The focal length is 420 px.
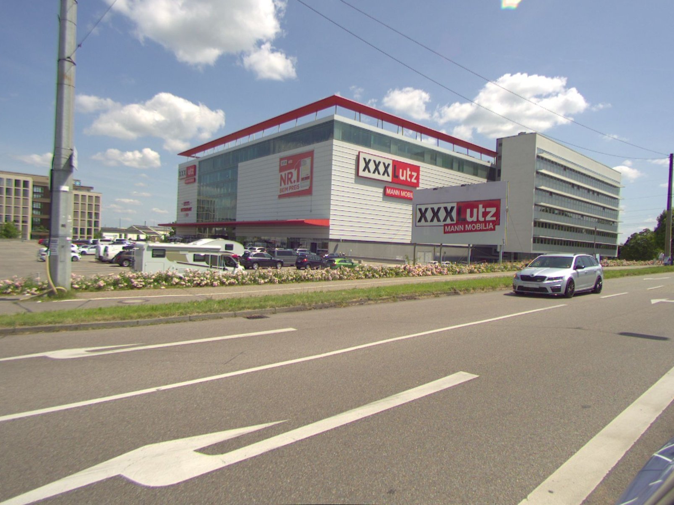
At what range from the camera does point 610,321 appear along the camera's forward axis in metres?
8.71

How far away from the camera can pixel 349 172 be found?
76.3m

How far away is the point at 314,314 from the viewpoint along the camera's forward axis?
9.54 meters

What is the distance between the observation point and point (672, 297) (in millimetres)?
13741

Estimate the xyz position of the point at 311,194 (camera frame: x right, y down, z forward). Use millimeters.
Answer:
(-4774, -10467, 77857)

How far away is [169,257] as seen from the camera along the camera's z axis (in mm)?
25499

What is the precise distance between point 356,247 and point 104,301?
68687mm

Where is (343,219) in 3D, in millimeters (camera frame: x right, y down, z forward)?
(1315, -5737, 75843)

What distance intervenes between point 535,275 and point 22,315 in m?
13.9

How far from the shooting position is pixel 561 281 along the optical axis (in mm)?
13352

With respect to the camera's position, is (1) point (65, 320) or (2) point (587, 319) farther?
(2) point (587, 319)

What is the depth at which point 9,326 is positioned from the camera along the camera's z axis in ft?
24.8

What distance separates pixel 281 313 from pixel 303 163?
2843 inches

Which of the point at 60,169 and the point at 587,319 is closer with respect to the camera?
the point at 587,319

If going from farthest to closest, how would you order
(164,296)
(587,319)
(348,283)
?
(348,283)
(164,296)
(587,319)

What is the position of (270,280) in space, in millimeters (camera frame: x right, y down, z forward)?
(-2504, 1038, 15802)

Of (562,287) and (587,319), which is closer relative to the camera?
(587,319)

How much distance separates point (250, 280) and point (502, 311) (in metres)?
8.85

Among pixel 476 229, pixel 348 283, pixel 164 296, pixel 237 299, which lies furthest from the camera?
pixel 476 229

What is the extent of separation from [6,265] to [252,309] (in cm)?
4248

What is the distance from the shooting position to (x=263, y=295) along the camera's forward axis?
11.0 metres

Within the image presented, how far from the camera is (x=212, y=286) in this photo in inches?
561

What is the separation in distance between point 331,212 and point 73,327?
218 ft
